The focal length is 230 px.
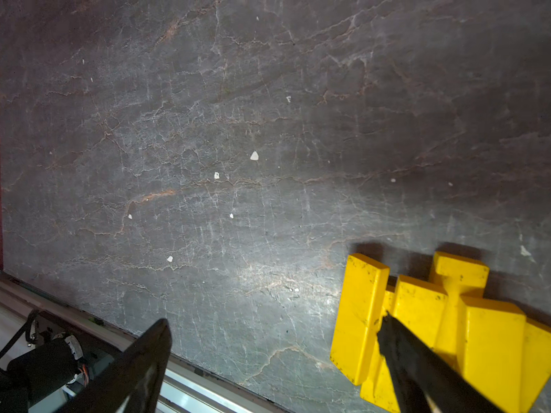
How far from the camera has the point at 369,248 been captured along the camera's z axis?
0.197m

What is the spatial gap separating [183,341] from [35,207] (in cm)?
34.0

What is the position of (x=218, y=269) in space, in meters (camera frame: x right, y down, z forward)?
(-0.063, 0.064, 0.255)

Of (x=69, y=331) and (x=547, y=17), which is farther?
(x=69, y=331)

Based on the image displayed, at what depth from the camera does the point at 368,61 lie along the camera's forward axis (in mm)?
189

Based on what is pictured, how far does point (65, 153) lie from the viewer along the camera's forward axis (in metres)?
0.343

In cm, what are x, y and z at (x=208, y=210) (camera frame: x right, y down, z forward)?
(-7.4, 0.4, 25.7)

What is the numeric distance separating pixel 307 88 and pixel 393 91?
0.071 metres

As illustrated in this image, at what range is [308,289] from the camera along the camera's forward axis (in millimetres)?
219

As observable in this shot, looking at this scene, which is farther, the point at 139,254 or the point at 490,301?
the point at 139,254

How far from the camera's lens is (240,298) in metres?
0.246

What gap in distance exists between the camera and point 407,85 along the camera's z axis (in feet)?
0.594

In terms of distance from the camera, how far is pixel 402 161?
0.609ft

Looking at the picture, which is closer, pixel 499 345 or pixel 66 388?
pixel 499 345

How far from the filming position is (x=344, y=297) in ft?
0.623

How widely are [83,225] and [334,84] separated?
38.1 cm

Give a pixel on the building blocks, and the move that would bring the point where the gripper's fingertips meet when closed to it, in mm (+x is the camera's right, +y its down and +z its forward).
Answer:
(448,322), offset (125, 29, 73)

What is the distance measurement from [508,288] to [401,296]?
80 mm
